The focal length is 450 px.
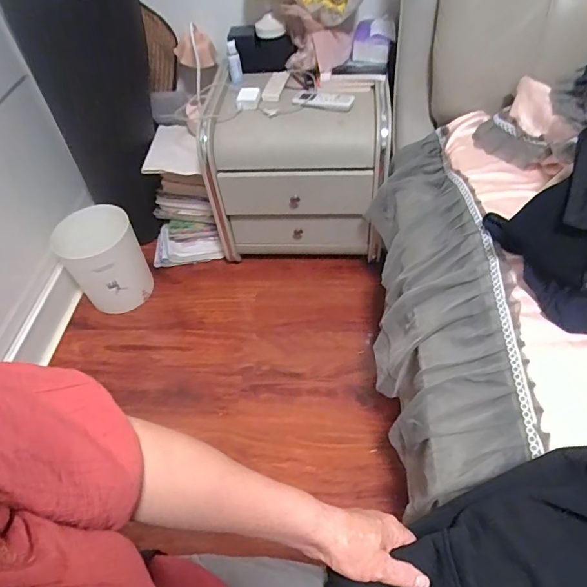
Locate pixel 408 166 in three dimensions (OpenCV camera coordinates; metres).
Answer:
(0.270, -0.298, 1.051)

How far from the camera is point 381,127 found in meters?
1.06

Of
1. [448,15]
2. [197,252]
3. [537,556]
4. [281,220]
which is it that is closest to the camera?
[537,556]

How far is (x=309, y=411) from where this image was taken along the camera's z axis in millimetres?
1092

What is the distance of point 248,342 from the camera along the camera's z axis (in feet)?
4.07

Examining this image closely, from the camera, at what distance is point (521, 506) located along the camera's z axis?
0.49 metres

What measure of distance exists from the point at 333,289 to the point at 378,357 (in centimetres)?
39.1

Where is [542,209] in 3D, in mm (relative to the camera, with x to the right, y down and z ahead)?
(370, -124, 667)

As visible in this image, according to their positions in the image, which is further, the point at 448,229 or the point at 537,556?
the point at 448,229

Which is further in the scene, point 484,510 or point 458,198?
point 458,198

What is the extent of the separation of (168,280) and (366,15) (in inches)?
36.29

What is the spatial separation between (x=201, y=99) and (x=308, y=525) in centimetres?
113.7

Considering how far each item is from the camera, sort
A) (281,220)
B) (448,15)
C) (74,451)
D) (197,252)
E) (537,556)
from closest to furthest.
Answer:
(74,451) → (537,556) → (448,15) → (281,220) → (197,252)

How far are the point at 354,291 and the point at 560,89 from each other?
66.4 centimetres

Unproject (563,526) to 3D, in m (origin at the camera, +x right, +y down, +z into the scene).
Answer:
(0.287, 0.248, 0.476)

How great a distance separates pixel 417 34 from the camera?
40.61 inches

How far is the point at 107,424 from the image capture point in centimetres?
33.4

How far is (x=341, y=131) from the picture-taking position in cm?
107.5

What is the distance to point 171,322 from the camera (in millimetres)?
1300

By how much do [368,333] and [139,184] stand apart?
823 millimetres

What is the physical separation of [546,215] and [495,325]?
0.18 metres

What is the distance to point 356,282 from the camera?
4.281 feet

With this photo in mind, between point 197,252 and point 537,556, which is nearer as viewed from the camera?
point 537,556
